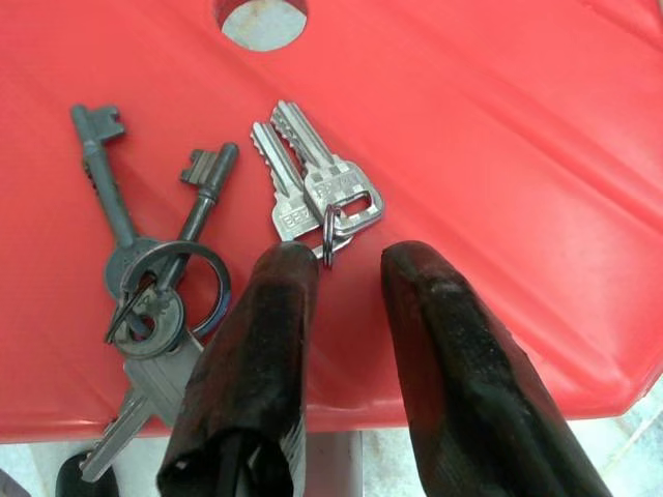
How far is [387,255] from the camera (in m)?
0.100

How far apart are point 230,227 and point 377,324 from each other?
49 mm

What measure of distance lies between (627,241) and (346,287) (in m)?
0.075

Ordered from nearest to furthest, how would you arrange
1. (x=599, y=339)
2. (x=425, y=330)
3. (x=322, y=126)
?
(x=425, y=330) → (x=599, y=339) → (x=322, y=126)

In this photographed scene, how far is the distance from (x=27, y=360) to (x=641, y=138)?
0.179m

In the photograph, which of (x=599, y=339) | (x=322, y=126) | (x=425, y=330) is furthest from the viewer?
(x=322, y=126)

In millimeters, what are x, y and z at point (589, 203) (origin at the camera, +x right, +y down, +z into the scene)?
(72, -11, 114)

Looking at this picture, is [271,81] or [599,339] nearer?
[599,339]

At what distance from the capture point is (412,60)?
12.9 centimetres

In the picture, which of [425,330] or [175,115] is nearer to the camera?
[425,330]

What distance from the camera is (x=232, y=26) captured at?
13.8 cm

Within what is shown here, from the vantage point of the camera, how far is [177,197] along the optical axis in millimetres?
122

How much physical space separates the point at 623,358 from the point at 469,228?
49 mm

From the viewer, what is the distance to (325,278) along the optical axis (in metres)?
0.114

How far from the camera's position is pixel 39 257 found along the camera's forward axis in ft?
0.383

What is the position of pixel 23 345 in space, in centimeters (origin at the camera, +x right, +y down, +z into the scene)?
(-8.0, 2.6, 11.1)

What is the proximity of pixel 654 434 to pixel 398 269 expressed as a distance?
24.95 inches

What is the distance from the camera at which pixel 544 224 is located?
112 millimetres

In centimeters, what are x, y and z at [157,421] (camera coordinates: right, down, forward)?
(-4.3, 4.5, 10.7)

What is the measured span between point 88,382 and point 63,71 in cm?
9.7

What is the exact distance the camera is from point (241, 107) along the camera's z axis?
5.10 inches

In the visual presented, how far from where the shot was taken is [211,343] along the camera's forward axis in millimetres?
67

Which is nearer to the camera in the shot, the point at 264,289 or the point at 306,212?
the point at 264,289
